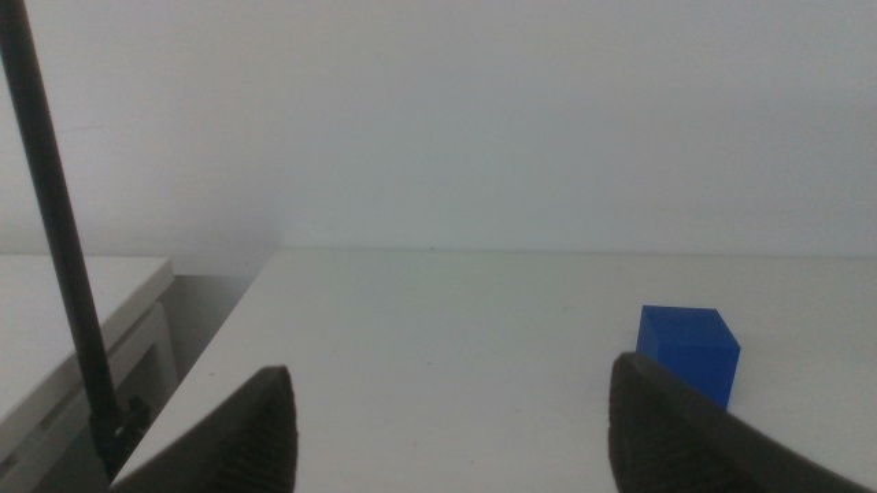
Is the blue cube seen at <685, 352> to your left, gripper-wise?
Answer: No.
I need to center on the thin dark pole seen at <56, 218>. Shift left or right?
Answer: Left.
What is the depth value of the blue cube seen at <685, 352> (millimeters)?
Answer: 389 millimetres.
